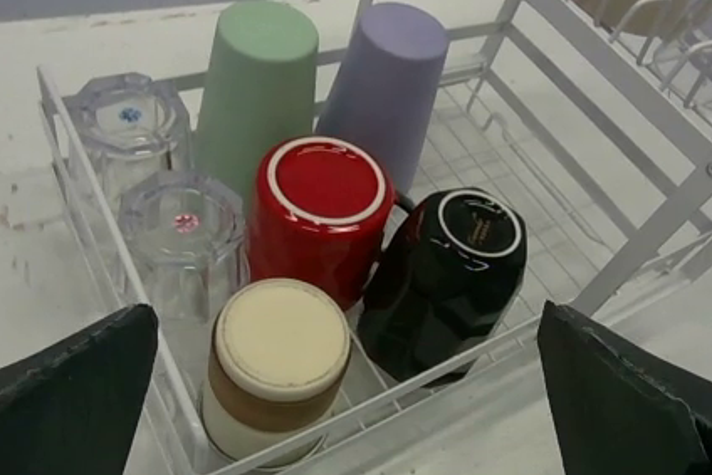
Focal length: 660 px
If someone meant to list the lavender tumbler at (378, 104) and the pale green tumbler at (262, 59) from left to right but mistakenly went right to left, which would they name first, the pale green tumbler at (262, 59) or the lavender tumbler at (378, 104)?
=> The lavender tumbler
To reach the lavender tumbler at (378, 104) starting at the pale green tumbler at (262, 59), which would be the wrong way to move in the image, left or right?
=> Left
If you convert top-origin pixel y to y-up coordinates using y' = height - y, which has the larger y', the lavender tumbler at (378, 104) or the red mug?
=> The lavender tumbler
